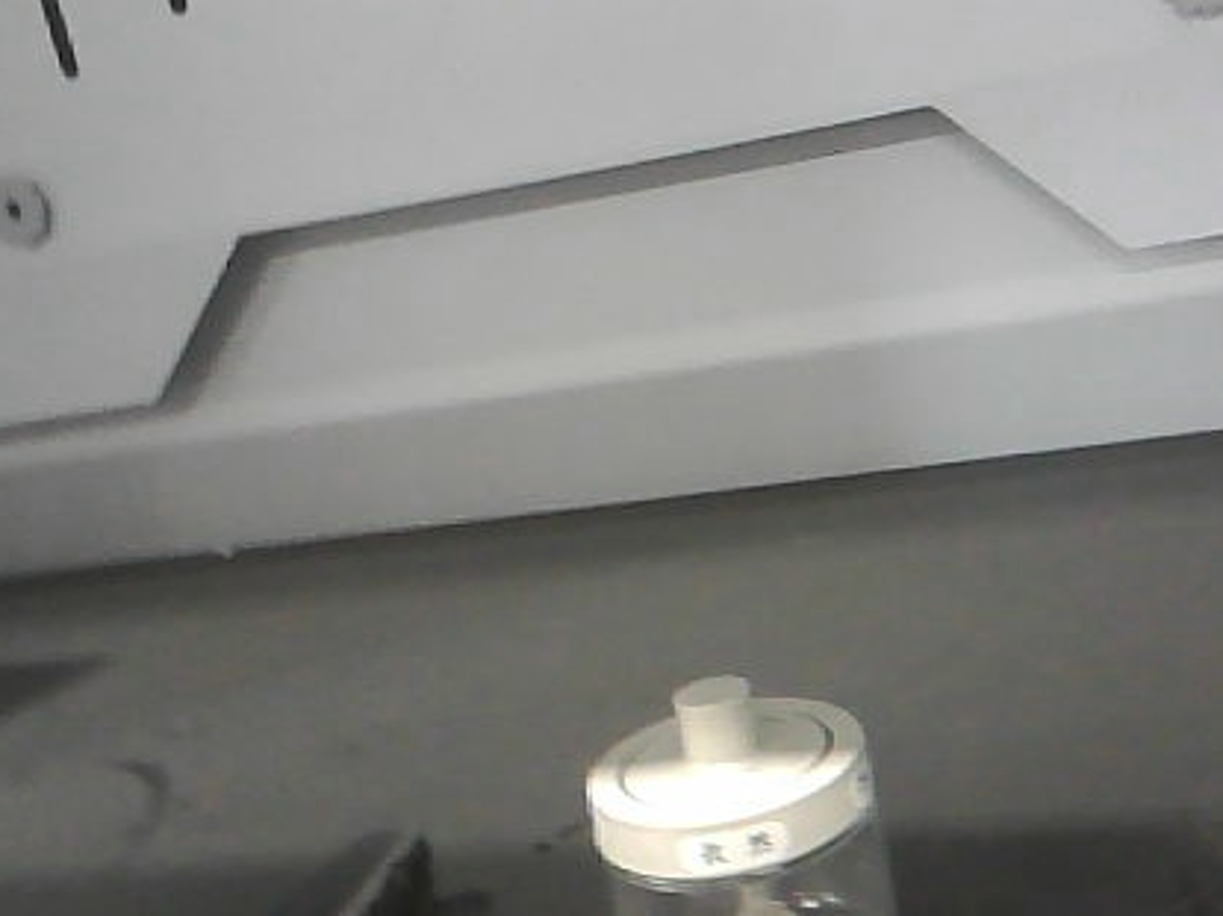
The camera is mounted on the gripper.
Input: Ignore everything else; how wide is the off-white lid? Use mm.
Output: 81 mm
